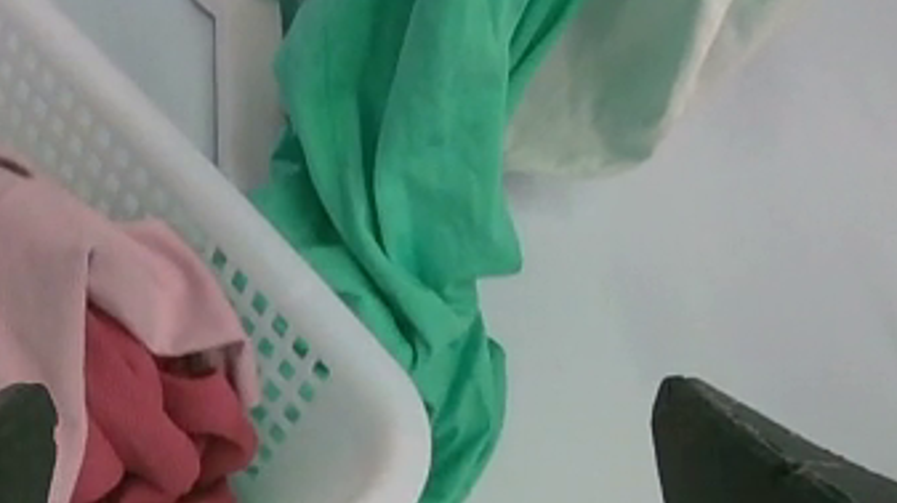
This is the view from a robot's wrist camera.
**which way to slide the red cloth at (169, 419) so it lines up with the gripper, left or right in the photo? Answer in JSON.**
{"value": "right"}

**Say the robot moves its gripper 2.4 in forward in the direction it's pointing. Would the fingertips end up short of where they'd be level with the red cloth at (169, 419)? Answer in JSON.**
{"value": true}

